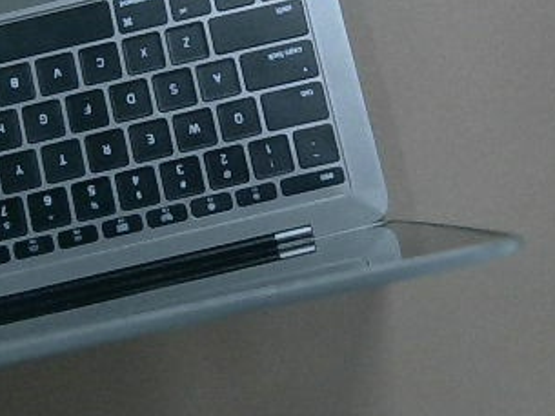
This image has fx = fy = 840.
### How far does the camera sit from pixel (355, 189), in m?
0.34 meters

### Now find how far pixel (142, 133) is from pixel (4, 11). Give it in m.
0.08 meters

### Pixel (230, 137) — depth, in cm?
35 centimeters

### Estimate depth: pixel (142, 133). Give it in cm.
35 centimeters

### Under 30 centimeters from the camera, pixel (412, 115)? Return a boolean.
false

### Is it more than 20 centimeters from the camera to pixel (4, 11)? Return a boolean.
true

